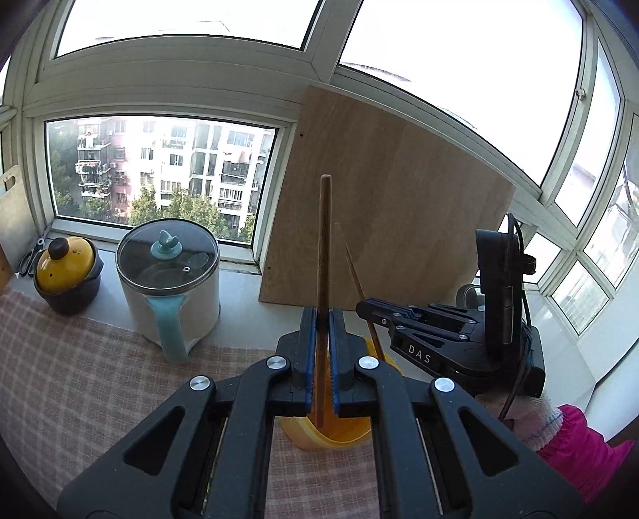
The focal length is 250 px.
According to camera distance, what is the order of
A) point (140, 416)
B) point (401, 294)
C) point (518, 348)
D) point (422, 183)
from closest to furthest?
1. point (518, 348)
2. point (140, 416)
3. point (422, 183)
4. point (401, 294)

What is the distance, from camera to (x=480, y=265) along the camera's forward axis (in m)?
0.13

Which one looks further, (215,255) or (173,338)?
(215,255)

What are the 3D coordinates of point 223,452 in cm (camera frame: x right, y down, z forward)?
(-2.3, 4.8, 4.1)

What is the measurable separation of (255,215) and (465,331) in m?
0.48

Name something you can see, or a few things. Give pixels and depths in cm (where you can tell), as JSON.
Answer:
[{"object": "yellow-lidded dark pot", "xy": [66, 275]}, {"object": "wooden board", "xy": [391, 223], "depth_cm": 45.9}, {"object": "yellow tub", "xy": [331, 435]}, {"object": "checked cloth", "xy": [80, 379]}, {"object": "brown wooden chopstick", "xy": [323, 248]}]

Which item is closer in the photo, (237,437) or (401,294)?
(237,437)

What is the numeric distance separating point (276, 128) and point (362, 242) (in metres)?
0.27

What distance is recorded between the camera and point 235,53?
27.7cm

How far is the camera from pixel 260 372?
0.239 feet

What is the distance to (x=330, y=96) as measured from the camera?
0.33 metres

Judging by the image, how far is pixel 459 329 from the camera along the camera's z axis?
0.18 m

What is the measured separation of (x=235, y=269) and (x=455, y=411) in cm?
54.1

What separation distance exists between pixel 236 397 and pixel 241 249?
1.757 feet

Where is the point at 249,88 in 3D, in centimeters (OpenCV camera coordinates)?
(-11.3, -25.9, 31.6)

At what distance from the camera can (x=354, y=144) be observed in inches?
14.70

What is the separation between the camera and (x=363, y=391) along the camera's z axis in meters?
0.07

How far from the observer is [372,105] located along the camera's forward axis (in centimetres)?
34.4
